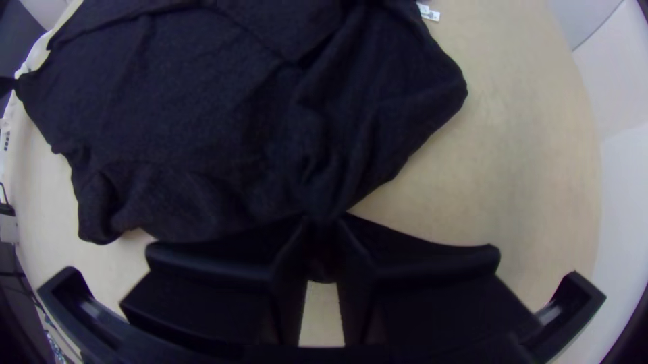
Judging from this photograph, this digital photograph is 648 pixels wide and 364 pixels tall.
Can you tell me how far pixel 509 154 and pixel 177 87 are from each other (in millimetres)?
240

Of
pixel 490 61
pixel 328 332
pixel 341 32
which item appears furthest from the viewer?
pixel 490 61

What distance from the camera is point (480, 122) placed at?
140mm

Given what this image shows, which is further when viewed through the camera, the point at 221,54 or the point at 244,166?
the point at 221,54

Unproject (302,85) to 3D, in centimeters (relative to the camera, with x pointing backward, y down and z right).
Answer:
(-12.1, -3.7, -1.2)

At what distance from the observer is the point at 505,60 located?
15.7 cm

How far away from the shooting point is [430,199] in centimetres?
12.6

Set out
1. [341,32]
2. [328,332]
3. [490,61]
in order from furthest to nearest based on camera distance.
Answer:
[490,61] → [341,32] → [328,332]

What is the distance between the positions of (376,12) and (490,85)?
10.9cm

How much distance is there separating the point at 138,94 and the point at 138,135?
3.9 centimetres

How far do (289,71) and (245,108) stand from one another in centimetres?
3.4

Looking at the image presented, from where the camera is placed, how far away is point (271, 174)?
0.370 ft

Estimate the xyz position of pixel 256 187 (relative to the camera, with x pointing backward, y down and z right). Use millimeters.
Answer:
(-111, 16, -34)

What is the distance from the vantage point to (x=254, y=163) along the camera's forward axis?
113mm

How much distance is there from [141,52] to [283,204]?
0.175 metres

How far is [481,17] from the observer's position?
0.170 meters

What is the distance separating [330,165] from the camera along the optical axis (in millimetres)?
111

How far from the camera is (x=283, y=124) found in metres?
0.120

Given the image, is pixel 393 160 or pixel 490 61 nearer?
pixel 393 160

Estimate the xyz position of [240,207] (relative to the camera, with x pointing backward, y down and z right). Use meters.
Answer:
(-0.107, 0.026, -0.041)

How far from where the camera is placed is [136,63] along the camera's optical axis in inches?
5.19

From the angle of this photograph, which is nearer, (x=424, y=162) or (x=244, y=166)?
(x=244, y=166)

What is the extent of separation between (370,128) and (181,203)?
0.108 metres
